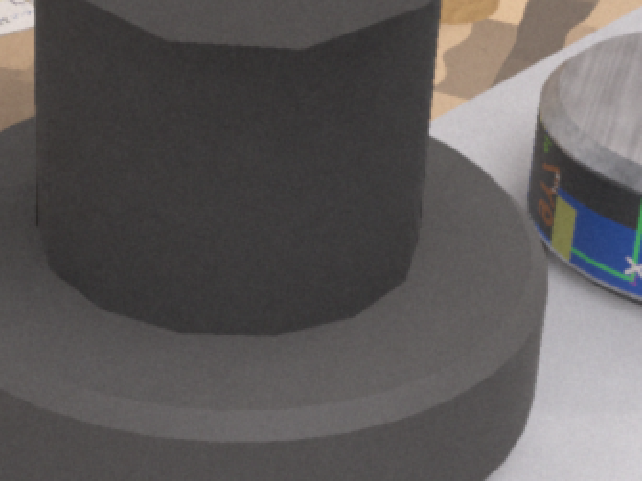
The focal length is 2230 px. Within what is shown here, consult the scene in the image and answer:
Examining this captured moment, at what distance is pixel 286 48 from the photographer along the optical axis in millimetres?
388

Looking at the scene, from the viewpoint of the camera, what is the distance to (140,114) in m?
0.399

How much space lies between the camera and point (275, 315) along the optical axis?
41.7cm

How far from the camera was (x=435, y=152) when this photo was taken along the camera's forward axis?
483 mm

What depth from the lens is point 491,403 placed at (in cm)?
42.5

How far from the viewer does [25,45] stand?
59.6cm

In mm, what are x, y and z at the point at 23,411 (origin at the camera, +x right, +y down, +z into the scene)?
(-53, 31, 407)

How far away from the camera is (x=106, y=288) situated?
1.383 ft

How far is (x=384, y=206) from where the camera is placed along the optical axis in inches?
16.56

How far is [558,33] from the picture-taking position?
622mm
